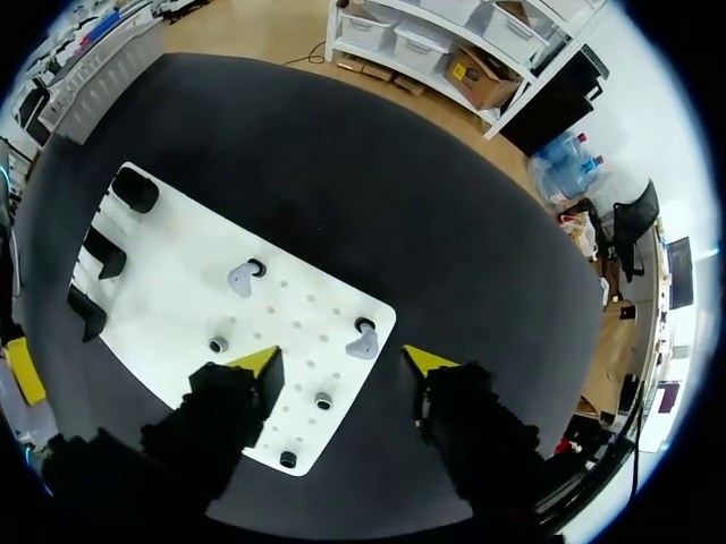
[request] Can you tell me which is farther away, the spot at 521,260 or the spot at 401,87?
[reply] The spot at 401,87.
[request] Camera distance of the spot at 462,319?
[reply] 17.1cm.
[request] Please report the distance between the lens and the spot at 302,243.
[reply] 16.6cm.
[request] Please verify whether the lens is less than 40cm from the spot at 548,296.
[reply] Yes.
